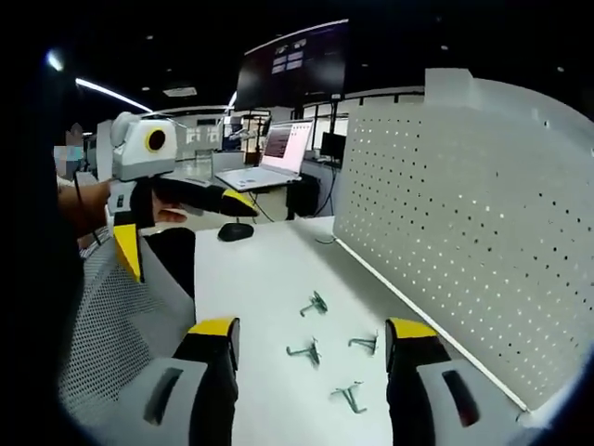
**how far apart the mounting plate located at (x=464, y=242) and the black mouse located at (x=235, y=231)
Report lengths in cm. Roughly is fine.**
~51 cm

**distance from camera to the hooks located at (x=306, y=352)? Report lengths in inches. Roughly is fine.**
~9 in

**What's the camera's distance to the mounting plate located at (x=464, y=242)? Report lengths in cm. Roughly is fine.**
~23 cm

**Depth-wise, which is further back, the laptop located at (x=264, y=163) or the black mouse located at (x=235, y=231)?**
the laptop

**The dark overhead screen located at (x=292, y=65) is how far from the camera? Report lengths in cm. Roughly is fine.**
~55 cm

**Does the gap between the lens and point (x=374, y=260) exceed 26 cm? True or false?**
true

